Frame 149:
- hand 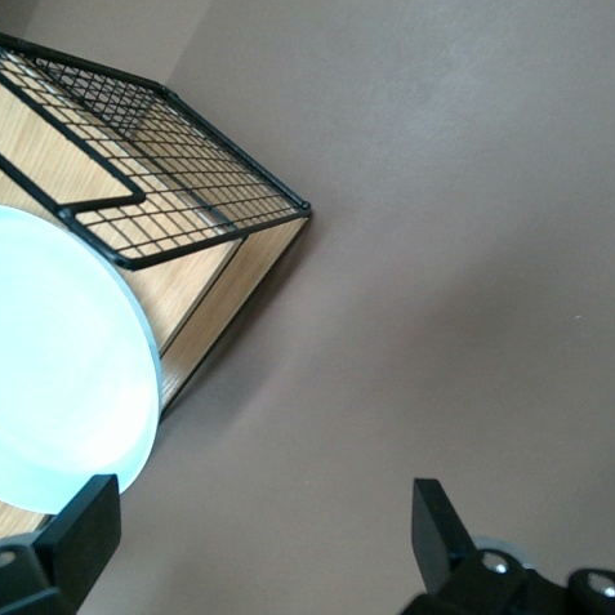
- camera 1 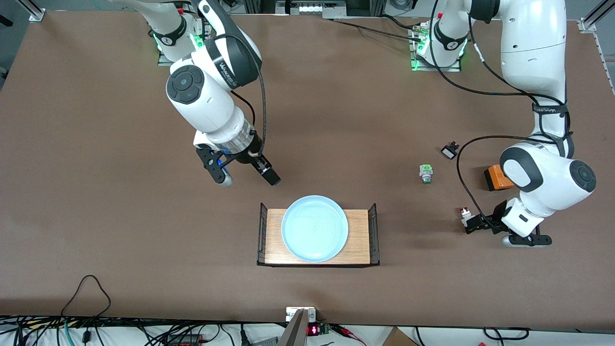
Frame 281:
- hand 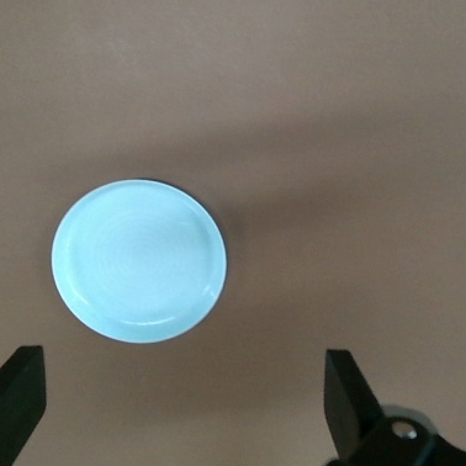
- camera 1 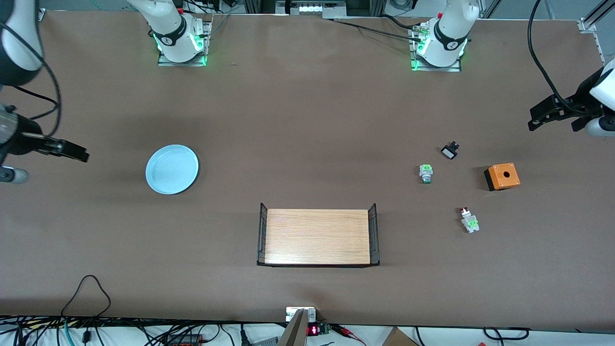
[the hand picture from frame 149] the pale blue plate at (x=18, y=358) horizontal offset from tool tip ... left 160 mm
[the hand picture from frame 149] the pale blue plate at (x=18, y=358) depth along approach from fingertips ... 140 mm
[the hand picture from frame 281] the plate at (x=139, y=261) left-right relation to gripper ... left
